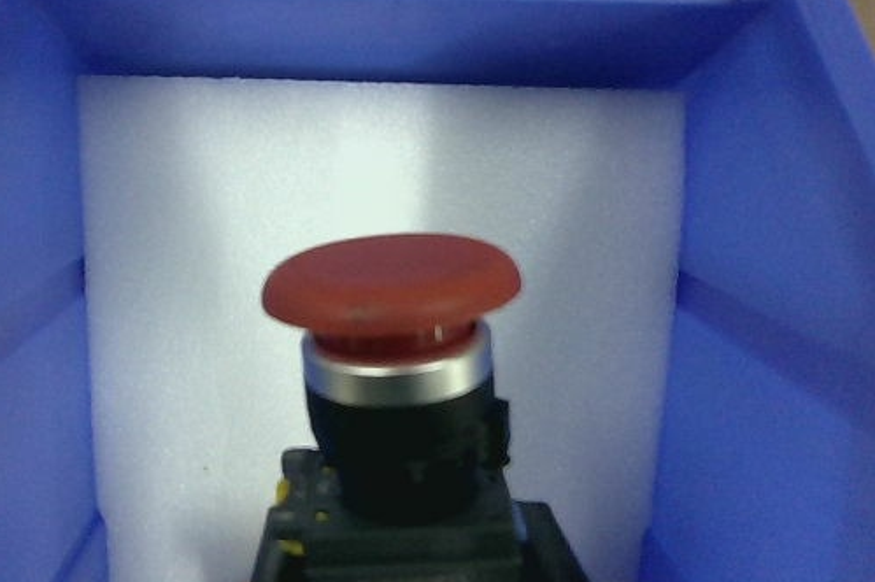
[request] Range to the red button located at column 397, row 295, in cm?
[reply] 13 centimetres
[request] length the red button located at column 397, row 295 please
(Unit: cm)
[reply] 4 centimetres
